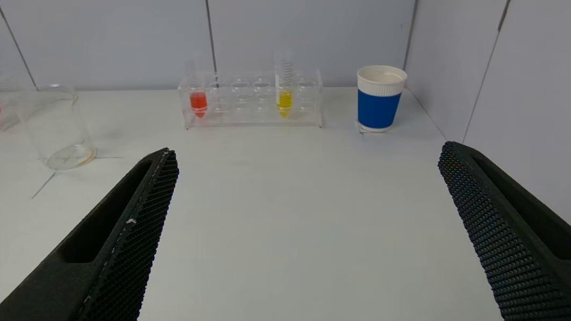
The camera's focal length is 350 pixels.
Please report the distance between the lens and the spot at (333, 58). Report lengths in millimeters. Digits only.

730

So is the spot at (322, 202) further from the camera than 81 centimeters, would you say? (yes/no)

No

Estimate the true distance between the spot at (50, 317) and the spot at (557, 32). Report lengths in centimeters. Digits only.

43.1

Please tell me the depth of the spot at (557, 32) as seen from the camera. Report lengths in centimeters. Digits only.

33.4

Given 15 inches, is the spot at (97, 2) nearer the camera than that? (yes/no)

No

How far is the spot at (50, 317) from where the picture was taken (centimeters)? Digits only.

6.2

